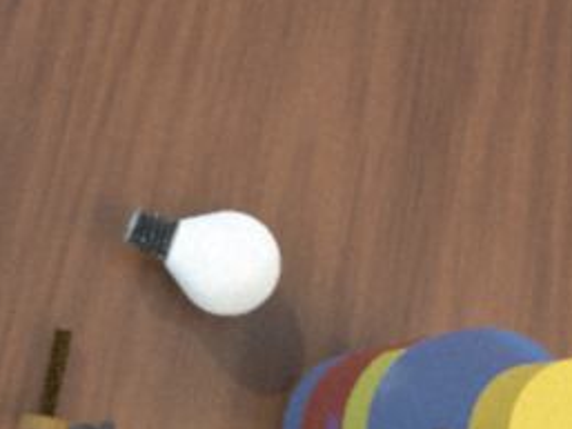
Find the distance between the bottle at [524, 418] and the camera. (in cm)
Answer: Approx. 14.4 centimeters
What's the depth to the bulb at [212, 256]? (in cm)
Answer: Approx. 20.8 centimeters
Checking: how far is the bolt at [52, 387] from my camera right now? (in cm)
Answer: Approx. 20.5 centimeters
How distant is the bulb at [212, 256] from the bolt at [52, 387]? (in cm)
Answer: Approx. 5.2 centimeters
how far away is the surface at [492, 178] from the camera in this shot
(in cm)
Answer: Approx. 26.7 centimeters
